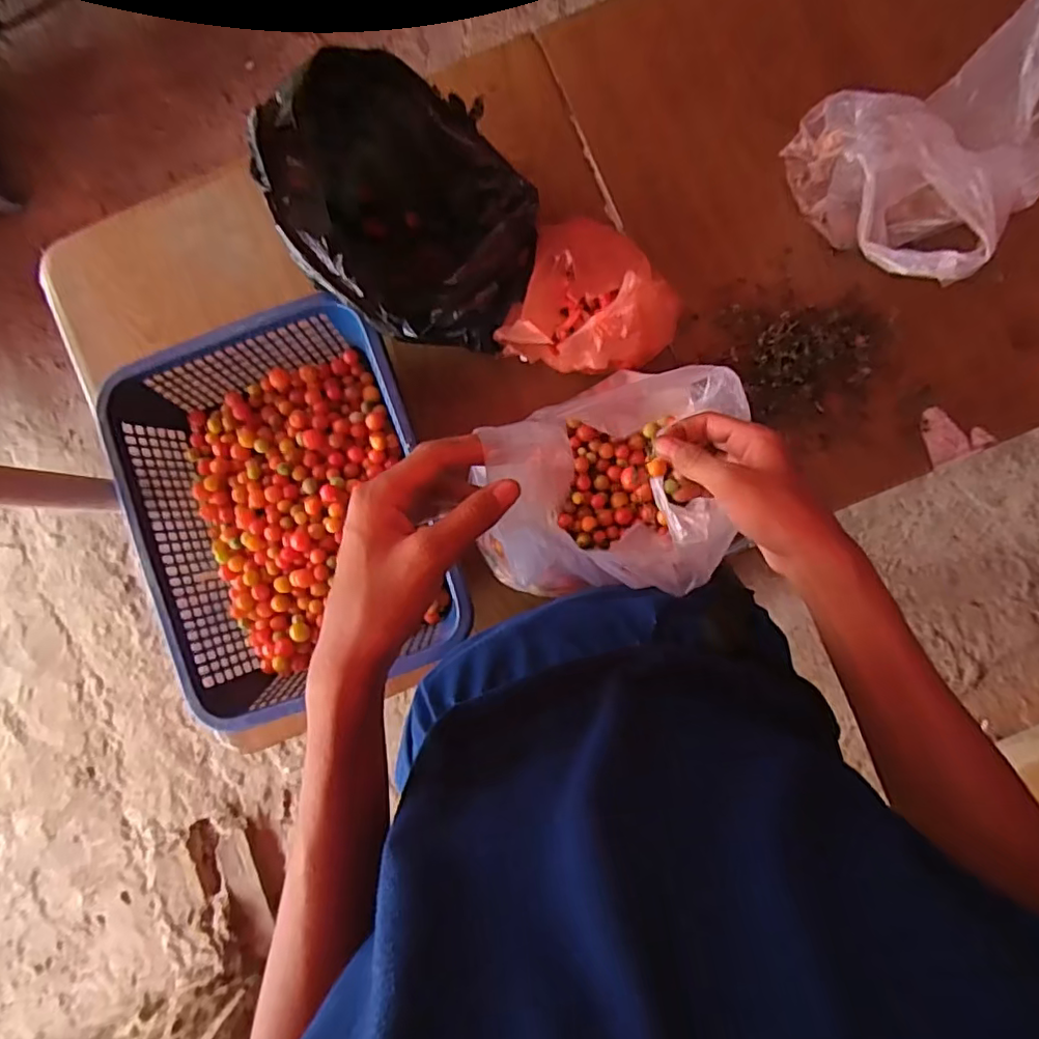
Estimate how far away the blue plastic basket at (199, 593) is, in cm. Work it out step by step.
Edge pixels: (270, 309), (396, 679)
Physical span ≈ 38.6 cm
Apparent span = sqrt((396 - 270)^2 + (679 - 309)^2) = 391 px
Focal length ≈ 610 px
Distance = focal length * physical span / apparent span = 610 * 38.6 / 391 = 60.2 cm
